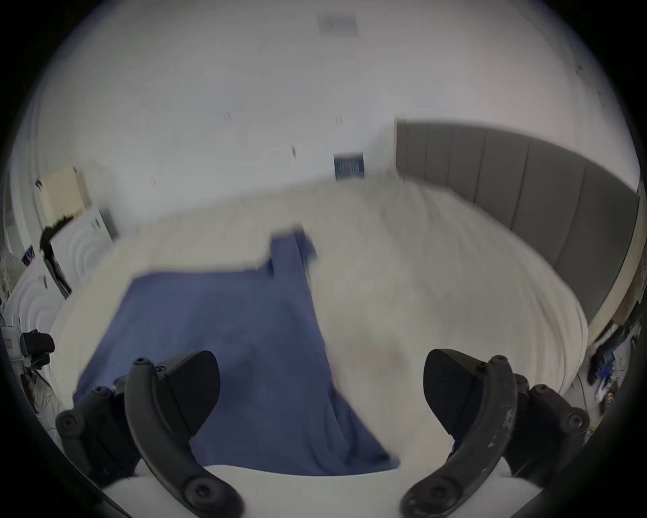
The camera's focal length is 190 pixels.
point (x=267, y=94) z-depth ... 74.3 centimeters
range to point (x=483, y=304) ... 25.0 centimeters
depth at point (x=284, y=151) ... 95.1 centimeters
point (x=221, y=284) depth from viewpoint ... 35.5 centimeters
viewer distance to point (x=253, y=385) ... 18.6 centimeters
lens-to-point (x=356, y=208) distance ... 59.2 centimeters
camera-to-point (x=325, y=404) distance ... 17.4 centimeters
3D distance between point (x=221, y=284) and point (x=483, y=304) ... 49.8 centimeters
